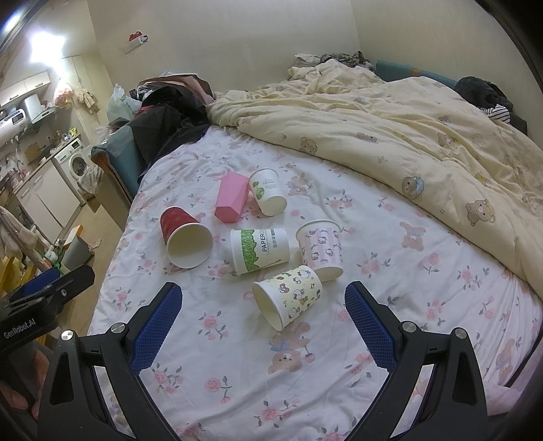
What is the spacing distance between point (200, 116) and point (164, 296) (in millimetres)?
1199

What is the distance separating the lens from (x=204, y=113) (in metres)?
1.042

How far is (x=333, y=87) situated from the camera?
2.809 ft

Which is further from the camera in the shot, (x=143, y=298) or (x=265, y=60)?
(x=265, y=60)

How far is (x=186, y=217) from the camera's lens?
1.180 feet

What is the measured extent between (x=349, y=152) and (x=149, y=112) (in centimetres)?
83.2

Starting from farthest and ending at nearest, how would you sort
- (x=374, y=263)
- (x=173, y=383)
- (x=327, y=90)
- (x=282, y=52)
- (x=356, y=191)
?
(x=282, y=52)
(x=327, y=90)
(x=356, y=191)
(x=374, y=263)
(x=173, y=383)

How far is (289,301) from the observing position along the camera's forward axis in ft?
0.742

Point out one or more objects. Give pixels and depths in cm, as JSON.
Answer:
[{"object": "pink faceted cup", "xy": [231, 200], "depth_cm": 40.3}, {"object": "green sprout", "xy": [266, 192], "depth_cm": 39.4}, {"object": "yellow cartoon cup", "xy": [288, 300], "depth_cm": 22.6}, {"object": "red ribbed cup", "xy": [183, 237], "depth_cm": 33.4}, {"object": "pink kitty cup", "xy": [321, 249], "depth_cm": 27.1}, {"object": "floral bedsheet", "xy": [238, 366], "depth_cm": 22.5}]

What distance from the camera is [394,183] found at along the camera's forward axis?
35.2 cm

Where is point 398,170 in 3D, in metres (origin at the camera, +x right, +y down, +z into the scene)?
(0.269, -0.109, 0.340)

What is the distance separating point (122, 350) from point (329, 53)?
185.9cm

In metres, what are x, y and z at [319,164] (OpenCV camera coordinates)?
(0.141, -0.151, 0.489)

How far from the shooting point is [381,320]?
7.2cm

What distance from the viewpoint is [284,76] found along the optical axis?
4.250 ft

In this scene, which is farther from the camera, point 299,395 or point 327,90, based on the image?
point 327,90

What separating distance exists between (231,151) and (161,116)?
0.488 meters

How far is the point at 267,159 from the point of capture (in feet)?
1.877
